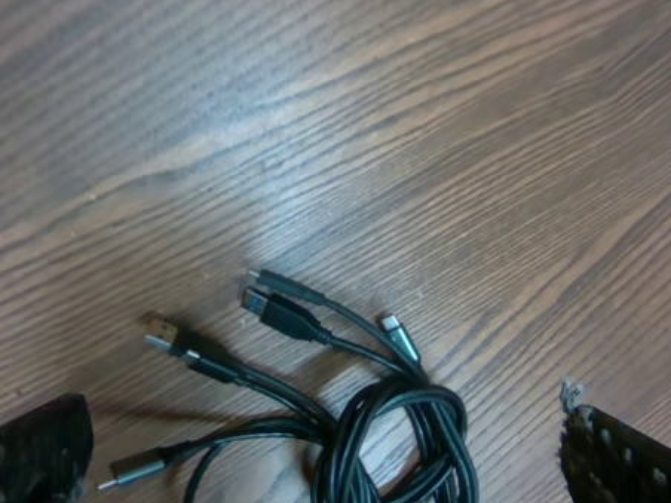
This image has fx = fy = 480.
Operator: Depth of the point at (484, 454) from the viewer in centimetres? Digits only.
Robot: 28.7
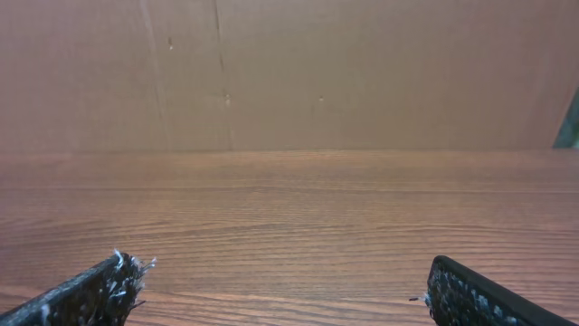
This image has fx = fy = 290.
Operator: Depth of the point at (432, 88) from the viewer in centimetres? Digits only.
Robot: 56.4
